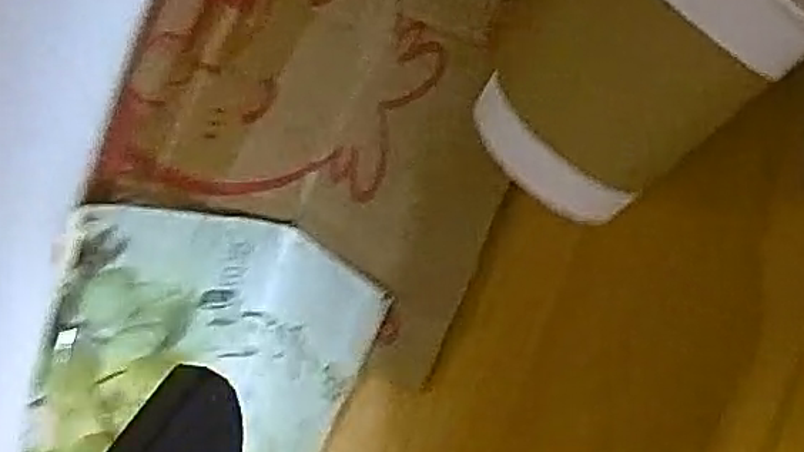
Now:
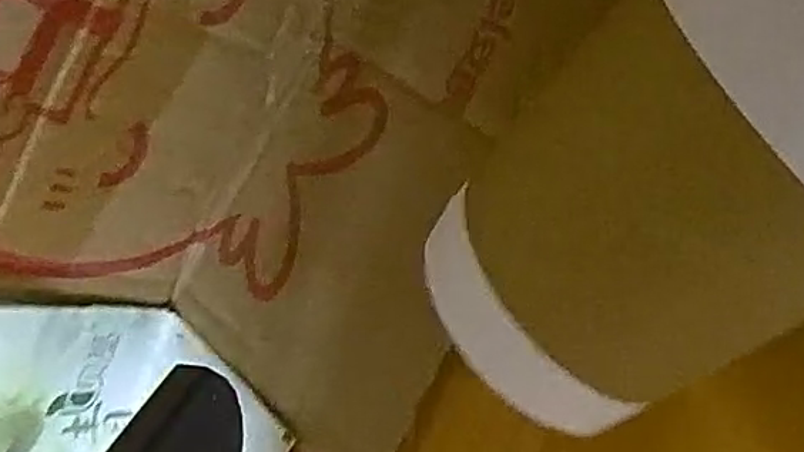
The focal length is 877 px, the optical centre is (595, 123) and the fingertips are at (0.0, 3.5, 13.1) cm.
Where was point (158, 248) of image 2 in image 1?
[284, 175]
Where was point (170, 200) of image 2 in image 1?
[291, 136]
